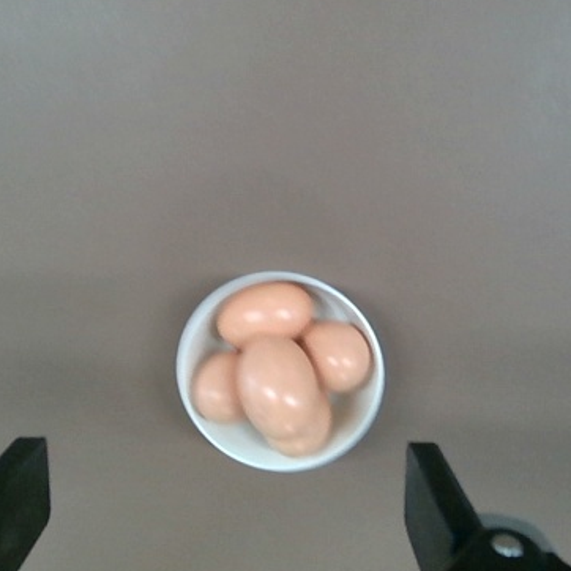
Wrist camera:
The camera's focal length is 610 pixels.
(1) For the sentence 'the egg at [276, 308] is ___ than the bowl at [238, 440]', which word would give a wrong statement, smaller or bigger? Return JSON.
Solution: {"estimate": "bigger"}
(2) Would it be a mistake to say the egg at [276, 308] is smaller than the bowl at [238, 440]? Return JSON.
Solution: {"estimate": "no"}
